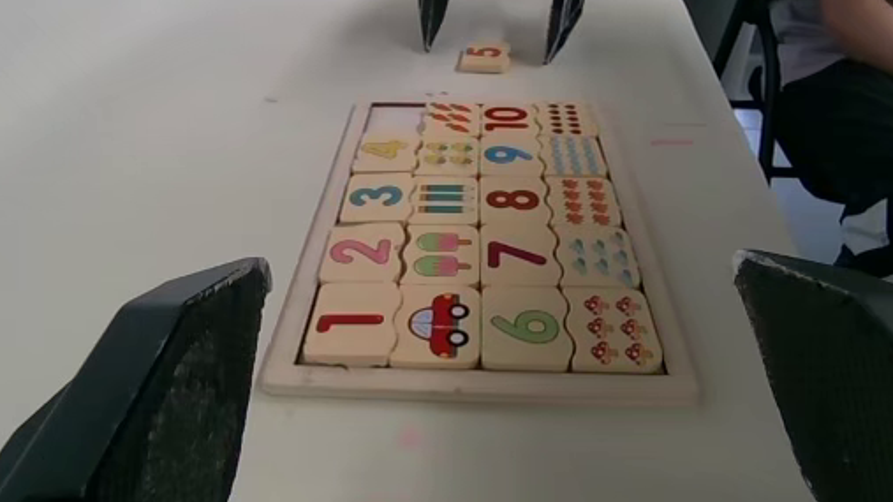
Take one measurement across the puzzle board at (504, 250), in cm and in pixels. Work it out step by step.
Real size ≈ 13.1 cm
Edges: (306, 244), (656, 255)
Size in pixels = √((656 - 306)² + (255 - 244)²) = 350 px
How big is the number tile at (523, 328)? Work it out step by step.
Real size ≈ 2.6 cm
Edges: (483, 327), (566, 330)
Size in pixels = √((566 - 483)² + (330 - 327)²) = 83 px
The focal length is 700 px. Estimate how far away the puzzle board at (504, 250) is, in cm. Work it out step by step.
Distance = focal length × real size / size in pixels = 700 × 13.1 / 350 = 26.2 cm
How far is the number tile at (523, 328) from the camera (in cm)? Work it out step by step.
Distance = focal length × real size / size in pixels = 700 × 2.6 / 83 = 21.9 cm
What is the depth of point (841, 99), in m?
0.952
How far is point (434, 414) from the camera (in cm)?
20.0
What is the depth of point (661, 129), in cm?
34.6
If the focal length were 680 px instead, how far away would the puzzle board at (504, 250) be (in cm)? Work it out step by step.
Distance = focal length × real size / size in pixels = 680 × 13.1 / 350 = 25.5 cm
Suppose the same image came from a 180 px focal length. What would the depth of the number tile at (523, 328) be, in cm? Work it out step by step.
Distance = focal length × real size / size in pixels = 180 × 2.6 / 83 = 5.6 cm
